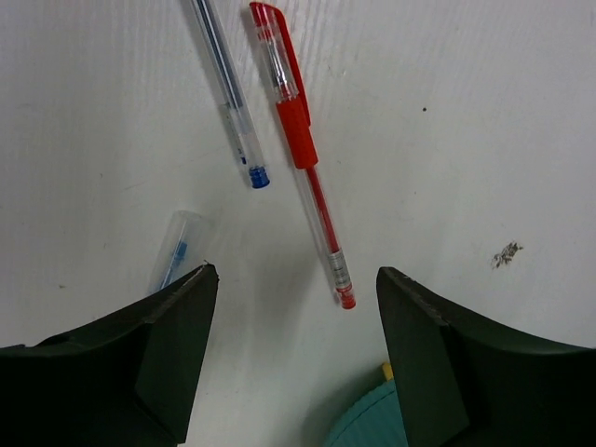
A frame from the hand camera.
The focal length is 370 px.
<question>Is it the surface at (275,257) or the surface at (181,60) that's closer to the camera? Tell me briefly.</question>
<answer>The closer one is the surface at (181,60).</answer>
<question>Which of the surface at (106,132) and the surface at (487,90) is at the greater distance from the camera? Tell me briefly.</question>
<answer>Looks like the surface at (487,90).</answer>
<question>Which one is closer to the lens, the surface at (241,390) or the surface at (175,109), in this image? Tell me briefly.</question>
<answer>Should be the surface at (175,109).</answer>
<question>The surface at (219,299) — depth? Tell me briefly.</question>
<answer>Estimated at 17.9 cm.</answer>
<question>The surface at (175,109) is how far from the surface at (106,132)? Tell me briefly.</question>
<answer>I get 2.7 cm.</answer>
